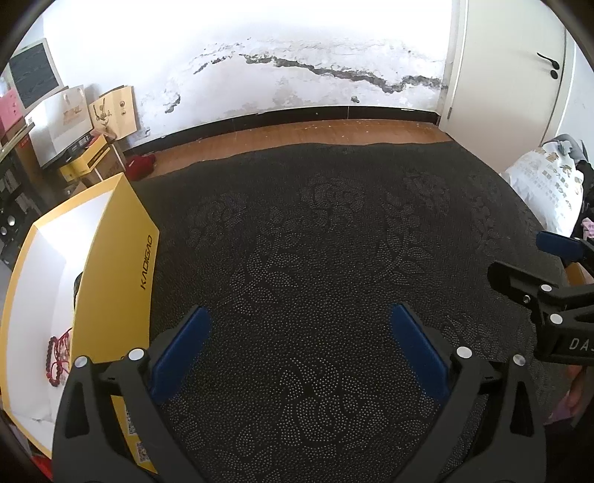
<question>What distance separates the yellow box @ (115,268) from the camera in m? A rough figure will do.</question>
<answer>around 0.16m</answer>
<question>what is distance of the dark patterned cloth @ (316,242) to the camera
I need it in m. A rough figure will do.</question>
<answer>around 0.26m</answer>
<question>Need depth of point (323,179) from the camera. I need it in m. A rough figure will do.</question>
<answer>around 0.33m</answer>
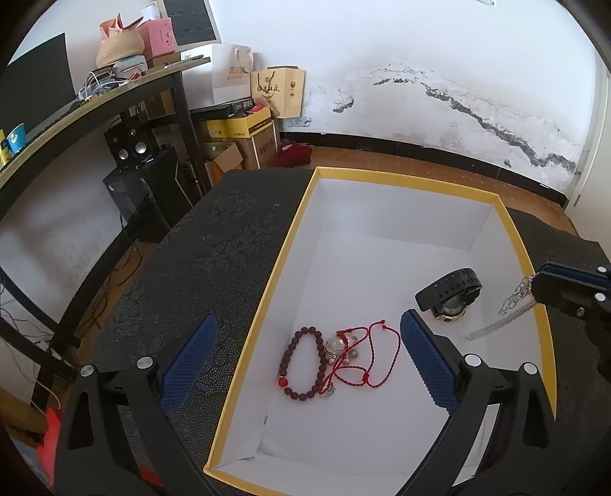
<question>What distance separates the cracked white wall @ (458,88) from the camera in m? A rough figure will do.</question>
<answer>around 0.93m</answer>
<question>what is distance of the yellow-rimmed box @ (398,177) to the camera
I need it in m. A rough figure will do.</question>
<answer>around 0.25m</answer>
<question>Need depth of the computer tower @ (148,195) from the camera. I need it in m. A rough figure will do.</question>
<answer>around 0.76m</answer>
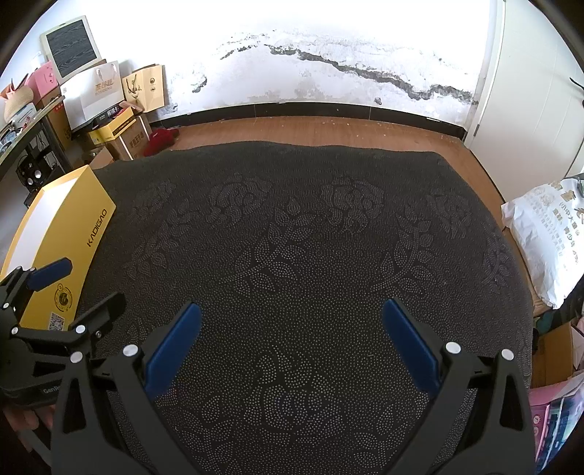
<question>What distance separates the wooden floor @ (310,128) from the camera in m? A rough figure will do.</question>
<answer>around 1.26m</answer>
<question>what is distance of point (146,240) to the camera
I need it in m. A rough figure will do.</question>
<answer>around 0.27m</answer>
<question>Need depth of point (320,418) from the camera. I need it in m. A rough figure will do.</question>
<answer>around 0.15m</answer>
